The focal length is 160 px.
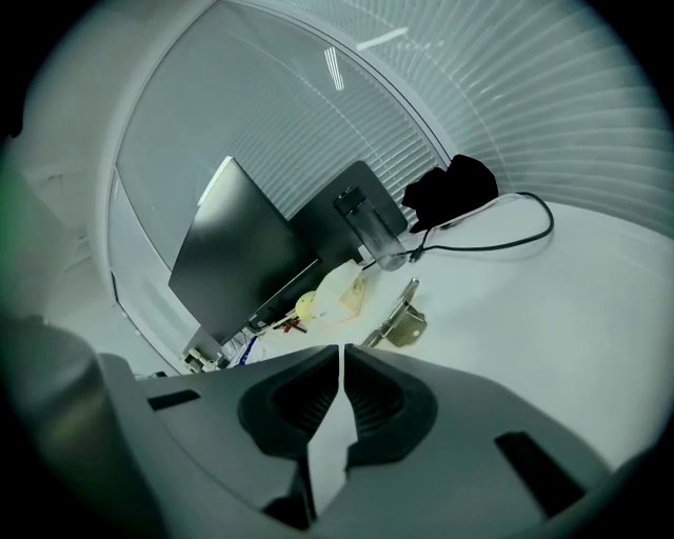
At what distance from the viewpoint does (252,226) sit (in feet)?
1.22

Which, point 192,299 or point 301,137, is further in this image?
point 192,299

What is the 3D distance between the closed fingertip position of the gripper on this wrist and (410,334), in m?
0.13

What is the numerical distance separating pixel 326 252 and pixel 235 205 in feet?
0.95

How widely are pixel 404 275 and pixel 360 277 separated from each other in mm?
103

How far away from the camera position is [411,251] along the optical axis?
35.0cm

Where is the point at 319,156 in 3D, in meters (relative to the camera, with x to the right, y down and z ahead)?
(-0.060, -0.340, 0.424)

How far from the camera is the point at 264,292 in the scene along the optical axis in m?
0.44

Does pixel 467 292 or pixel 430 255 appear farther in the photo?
pixel 430 255

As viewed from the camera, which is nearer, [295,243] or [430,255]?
[430,255]

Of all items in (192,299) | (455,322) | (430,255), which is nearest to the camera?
(455,322)

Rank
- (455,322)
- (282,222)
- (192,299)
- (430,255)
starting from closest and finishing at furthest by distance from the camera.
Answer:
(455,322)
(430,255)
(282,222)
(192,299)

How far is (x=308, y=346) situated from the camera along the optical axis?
336 millimetres

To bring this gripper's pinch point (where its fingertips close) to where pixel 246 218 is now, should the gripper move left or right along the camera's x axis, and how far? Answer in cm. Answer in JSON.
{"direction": "left", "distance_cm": 23.0}

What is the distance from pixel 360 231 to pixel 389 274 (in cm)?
11.7

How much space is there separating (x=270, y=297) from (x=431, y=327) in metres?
0.42

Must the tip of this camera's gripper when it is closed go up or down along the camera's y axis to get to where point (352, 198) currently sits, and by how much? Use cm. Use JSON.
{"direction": "up", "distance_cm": 18.8}

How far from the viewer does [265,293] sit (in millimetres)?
439

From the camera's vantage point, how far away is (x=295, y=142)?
1.350 ft

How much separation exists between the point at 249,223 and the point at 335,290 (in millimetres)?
281

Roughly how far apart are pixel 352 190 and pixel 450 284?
0.24m

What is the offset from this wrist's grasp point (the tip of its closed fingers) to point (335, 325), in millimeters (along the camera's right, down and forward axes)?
(-1, 73, 228)

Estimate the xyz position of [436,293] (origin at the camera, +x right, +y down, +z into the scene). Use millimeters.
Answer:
(143, 37, 212)

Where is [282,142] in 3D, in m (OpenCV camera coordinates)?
(-0.179, -0.398, 0.413)

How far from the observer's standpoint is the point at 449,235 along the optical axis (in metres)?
0.29

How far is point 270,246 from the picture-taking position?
38.7 centimetres

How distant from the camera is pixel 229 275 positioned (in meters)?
0.43
